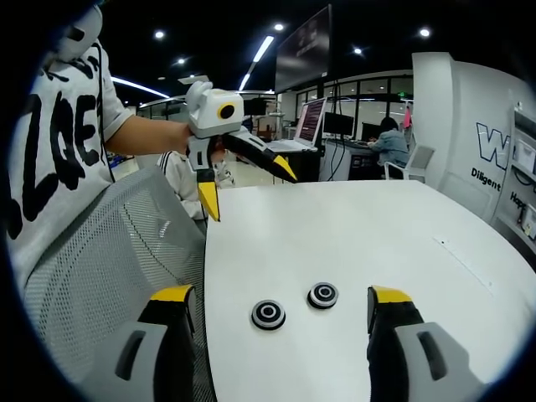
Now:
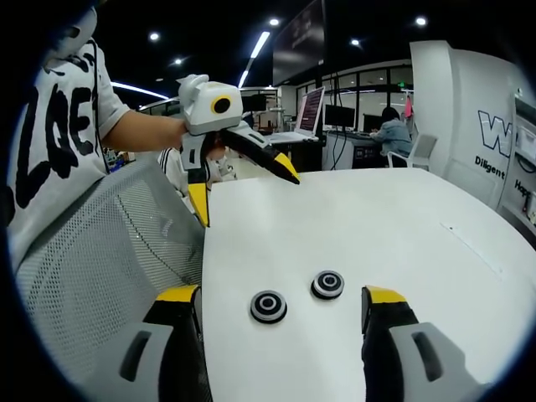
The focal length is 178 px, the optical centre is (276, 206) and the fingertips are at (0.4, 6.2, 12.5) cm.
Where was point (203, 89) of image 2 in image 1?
[210, 96]
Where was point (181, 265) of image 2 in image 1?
[182, 271]
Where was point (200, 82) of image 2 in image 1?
[206, 88]
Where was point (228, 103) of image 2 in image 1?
[232, 109]
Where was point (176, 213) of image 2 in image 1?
[176, 217]
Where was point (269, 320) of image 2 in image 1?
[269, 327]
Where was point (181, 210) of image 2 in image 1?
[180, 214]
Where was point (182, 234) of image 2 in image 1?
[182, 238]
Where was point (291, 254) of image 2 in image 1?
[288, 264]
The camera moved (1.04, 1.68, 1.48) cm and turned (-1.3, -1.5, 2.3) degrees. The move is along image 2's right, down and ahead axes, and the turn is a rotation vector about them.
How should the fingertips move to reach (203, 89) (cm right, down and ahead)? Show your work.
Match in image 1: (210, 96)
Lens distortion: too large to triangulate
Depth ≈ 16.6 cm
Right of the camera ≈ -8.7 cm
Down from the camera ≈ -14.1 cm
Offset = (right, down, depth) - fingertips = (-8.7, -14.1, 16.6) - (0.4, 6.2, 12.5) = (-9.1, -20.3, 4.1) cm
Between the fingers? no
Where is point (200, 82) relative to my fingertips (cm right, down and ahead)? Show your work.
Match in image 1: (206, 88)
Lens distortion: too large to triangulate
Depth ≈ 17.4 cm
Right of the camera ≈ -9.9 cm
Down from the camera ≈ -16.1 cm
Offset = (right, down, depth) - fingertips = (-9.9, -16.1, 17.4) - (0.4, 6.2, 12.5) = (-10.3, -22.3, 4.9) cm
Between the fingers? no
